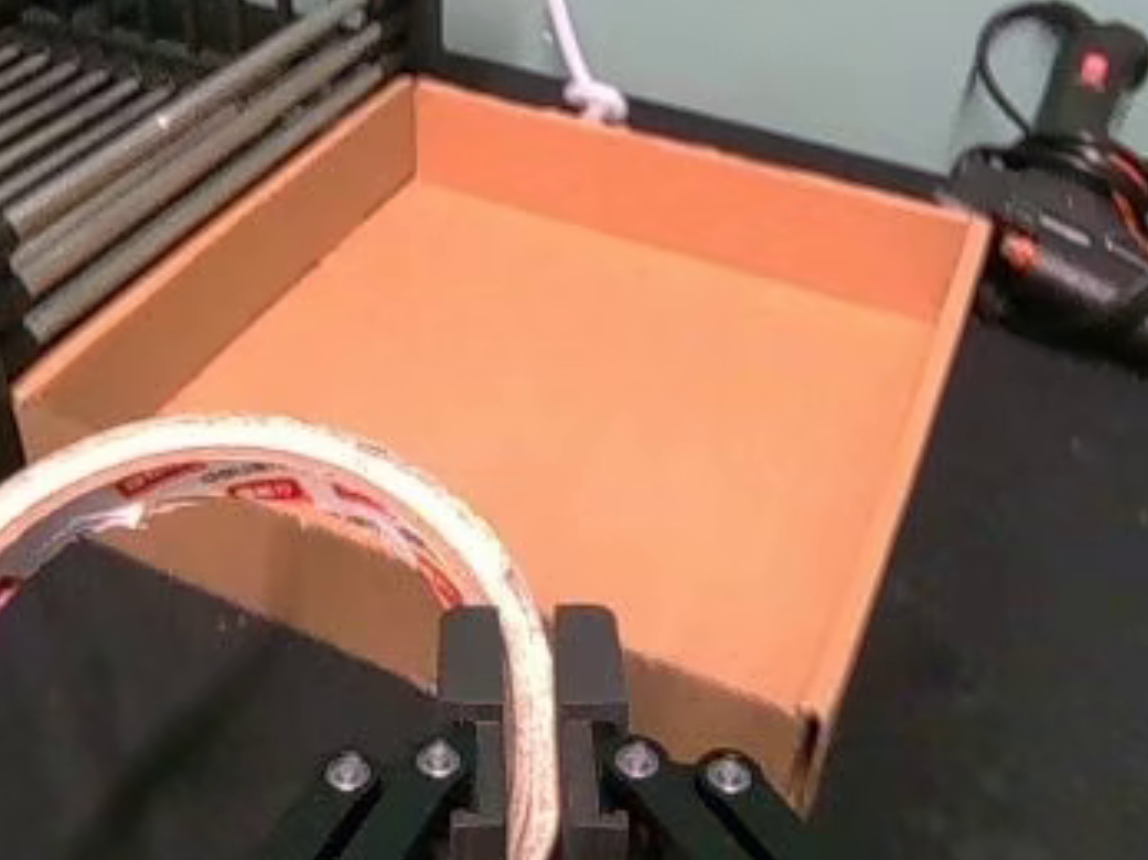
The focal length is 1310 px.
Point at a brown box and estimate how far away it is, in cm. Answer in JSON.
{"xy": [666, 355], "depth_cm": 39.1}
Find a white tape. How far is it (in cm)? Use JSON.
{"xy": [160, 464], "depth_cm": 19.2}
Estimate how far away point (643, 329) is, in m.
0.40
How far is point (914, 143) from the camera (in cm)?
49.5
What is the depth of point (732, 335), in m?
0.40
